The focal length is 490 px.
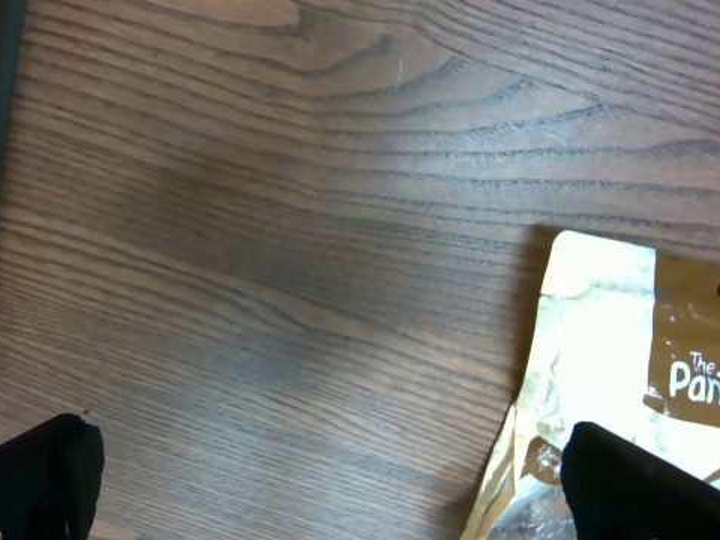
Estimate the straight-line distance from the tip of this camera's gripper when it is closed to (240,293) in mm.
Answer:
149

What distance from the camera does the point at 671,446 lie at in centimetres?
20.9

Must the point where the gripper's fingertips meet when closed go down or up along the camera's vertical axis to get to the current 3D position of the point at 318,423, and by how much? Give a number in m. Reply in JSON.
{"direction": "down", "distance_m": 0.045}

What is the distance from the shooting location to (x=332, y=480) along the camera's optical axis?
0.257 m

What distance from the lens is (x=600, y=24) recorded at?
205mm

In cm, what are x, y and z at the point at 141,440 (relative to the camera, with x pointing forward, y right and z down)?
(25.3, -11.7, 9.1)

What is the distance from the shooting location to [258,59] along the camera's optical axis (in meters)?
0.208

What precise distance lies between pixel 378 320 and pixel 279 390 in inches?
2.46

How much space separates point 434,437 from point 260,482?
0.315 feet

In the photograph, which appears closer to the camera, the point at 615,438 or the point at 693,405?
the point at 615,438

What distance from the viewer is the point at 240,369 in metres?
0.242

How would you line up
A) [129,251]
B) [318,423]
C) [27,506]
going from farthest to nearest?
[318,423] > [129,251] > [27,506]

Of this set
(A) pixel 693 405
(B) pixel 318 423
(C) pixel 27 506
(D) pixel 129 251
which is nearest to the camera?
(C) pixel 27 506

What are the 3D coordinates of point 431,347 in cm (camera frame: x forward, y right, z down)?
(23.9, 3.4, 3.7)

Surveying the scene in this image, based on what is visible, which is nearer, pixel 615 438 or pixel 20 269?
pixel 615 438

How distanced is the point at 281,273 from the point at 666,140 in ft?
0.586

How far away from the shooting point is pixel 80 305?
0.235m

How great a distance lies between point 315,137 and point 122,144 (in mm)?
89

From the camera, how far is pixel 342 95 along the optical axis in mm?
212

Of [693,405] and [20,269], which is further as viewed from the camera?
[20,269]

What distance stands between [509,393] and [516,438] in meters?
0.023

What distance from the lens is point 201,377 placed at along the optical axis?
0.243 m

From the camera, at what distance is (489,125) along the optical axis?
215 millimetres

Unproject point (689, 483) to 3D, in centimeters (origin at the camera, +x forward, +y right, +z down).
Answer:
(7.2, 4.7, 3.0)

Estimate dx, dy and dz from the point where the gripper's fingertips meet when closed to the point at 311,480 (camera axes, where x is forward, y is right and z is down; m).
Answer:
(0.162, -0.019, 0.078)

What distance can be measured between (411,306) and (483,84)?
10.3 centimetres

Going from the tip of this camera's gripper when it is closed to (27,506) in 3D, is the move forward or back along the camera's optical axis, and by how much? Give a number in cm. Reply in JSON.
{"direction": "back", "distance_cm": 2.1}
